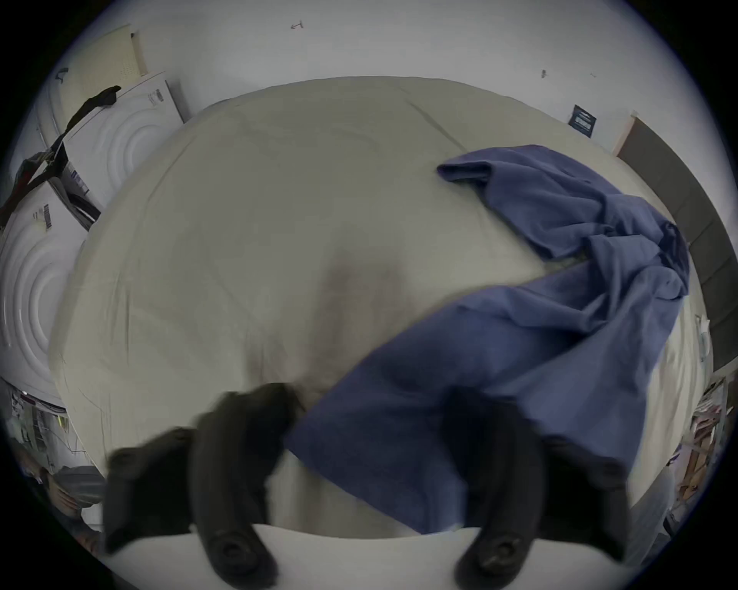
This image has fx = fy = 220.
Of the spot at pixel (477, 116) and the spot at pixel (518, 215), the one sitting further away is the spot at pixel (477, 116).
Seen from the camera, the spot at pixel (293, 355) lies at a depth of 0.11 m.
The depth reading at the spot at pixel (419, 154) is 0.18 m.
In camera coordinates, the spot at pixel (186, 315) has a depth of 0.12 m.
